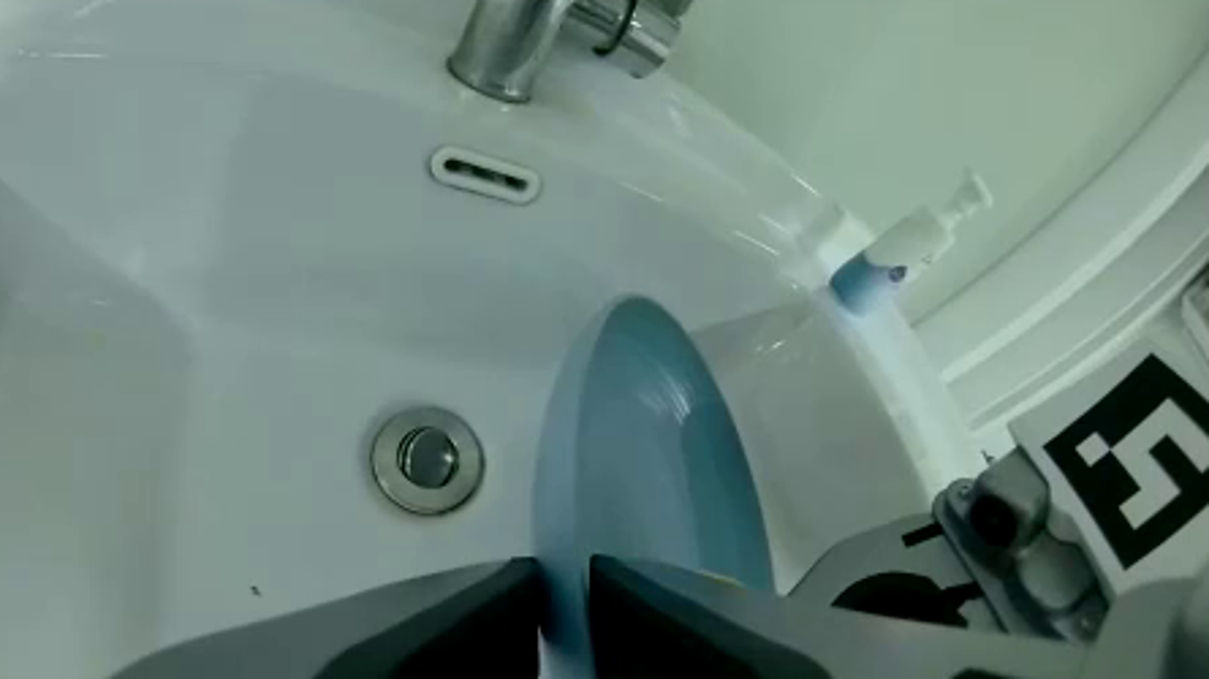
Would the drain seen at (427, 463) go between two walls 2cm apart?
no
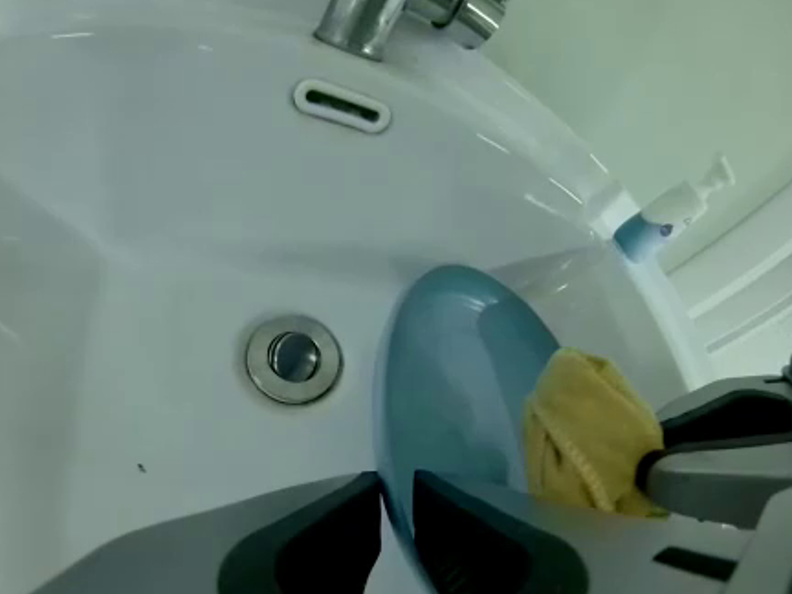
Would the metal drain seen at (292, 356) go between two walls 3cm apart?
no
